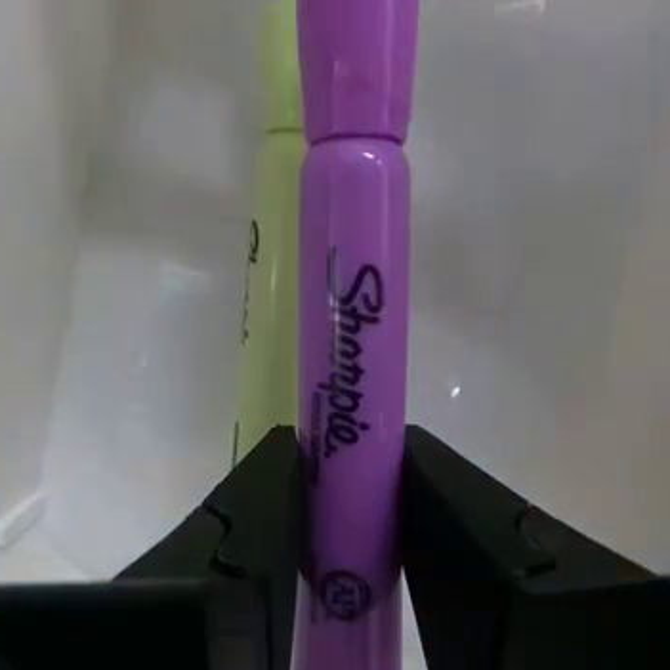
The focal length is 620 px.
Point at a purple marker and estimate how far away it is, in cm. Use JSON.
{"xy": [354, 31], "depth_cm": 8.2}
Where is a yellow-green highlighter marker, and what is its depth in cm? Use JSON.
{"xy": [270, 302], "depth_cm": 10.7}
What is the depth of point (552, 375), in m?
0.144
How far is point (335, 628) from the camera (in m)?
0.087
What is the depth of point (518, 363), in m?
0.144
